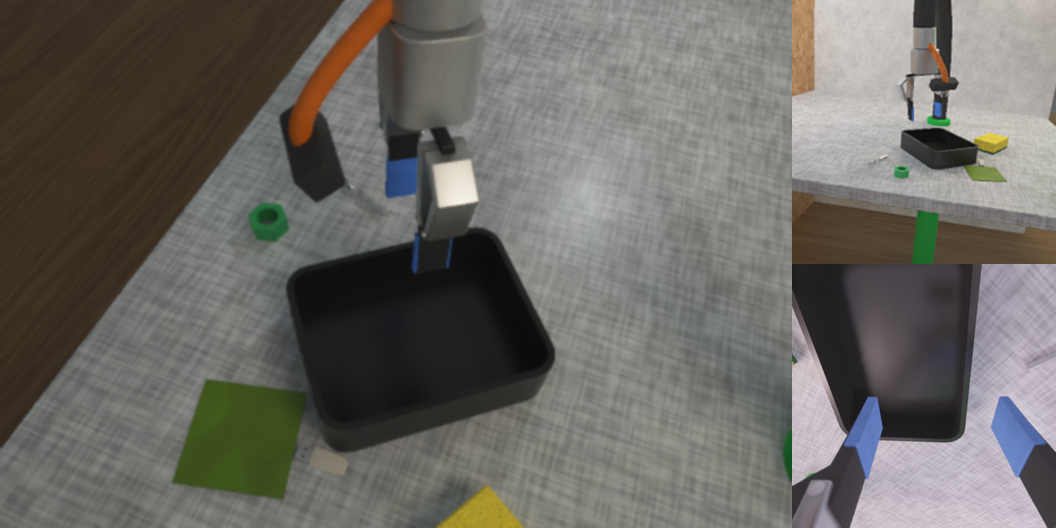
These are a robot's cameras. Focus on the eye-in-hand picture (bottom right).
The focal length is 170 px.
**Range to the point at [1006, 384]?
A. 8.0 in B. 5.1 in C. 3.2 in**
A

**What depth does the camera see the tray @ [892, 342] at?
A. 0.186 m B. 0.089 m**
A

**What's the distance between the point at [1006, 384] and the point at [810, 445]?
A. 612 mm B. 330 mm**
B

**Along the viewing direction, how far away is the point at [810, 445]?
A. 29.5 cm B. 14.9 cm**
A

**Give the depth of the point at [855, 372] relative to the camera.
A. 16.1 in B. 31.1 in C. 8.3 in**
C

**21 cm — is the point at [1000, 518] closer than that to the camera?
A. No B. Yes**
A

